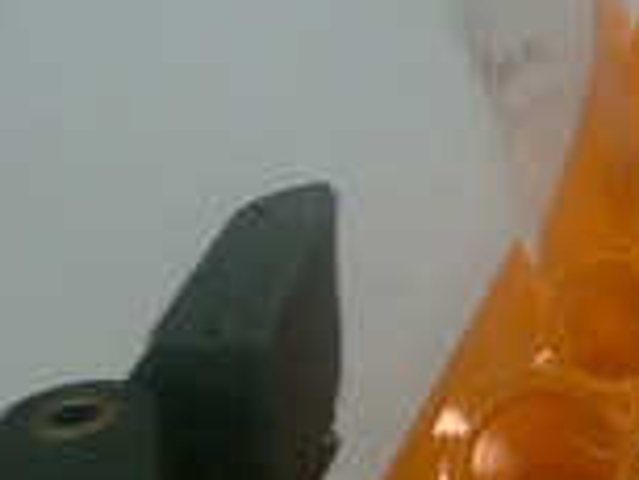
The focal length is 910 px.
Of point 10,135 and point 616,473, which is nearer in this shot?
point 616,473

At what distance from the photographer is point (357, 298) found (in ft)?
0.613

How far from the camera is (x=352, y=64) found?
8.77 inches

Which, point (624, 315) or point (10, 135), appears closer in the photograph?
point (624, 315)

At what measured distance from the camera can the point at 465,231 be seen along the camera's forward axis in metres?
0.188

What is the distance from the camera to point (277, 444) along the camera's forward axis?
0.075 m

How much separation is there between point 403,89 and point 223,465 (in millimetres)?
151

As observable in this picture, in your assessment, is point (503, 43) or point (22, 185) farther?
point (22, 185)

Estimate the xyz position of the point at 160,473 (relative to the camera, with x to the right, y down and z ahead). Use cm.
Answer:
(-1.1, 1.7, 6.8)

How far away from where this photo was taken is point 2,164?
0.773ft

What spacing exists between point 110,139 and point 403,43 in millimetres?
74

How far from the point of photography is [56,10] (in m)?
0.263

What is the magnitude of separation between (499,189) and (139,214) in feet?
0.267

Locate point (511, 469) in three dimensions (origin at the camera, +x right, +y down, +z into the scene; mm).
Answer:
(24, 29, 111)

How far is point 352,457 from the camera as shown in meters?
0.169

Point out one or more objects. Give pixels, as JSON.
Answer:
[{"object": "glass tube", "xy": [545, 93]}]

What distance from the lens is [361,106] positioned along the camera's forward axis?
0.703 ft
